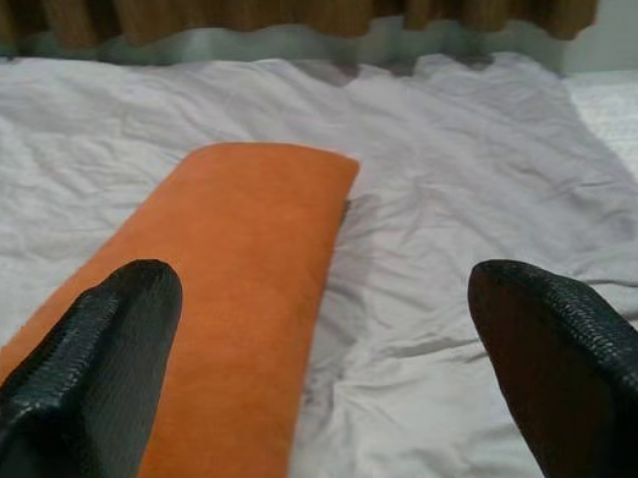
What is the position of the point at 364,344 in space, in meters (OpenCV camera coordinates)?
(0.040, 0.093, 0.438)

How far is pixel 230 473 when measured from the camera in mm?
264

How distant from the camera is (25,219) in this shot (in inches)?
24.44

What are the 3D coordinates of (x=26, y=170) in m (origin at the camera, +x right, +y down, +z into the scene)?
(-0.436, -0.102, 0.715)

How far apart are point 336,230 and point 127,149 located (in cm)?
43.3

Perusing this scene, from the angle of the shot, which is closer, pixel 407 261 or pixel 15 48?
pixel 407 261

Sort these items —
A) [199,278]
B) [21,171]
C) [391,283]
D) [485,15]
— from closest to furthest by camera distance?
[199,278] → [391,283] → [21,171] → [485,15]

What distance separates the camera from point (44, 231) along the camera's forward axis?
0.602 meters

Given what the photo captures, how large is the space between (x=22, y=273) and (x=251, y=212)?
0.287 metres

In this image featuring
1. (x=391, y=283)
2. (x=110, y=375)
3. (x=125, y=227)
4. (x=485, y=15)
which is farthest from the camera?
(x=485, y=15)

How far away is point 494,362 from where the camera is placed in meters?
0.098

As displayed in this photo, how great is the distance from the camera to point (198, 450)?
0.874 ft

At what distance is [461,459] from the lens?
0.331 m

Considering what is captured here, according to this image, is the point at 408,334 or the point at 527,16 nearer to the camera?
the point at 408,334

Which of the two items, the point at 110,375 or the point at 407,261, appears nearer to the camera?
the point at 110,375

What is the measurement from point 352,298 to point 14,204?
47.6 cm

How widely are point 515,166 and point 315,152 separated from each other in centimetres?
30.0

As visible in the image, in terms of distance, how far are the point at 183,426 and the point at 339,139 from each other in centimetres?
61.2

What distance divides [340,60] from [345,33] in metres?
0.149

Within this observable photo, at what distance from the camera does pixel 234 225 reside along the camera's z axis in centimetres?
43.3

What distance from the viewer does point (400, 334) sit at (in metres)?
0.429

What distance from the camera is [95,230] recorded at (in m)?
0.608

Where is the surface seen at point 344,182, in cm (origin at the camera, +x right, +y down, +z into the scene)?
(2.8, -6.5, 57.9)
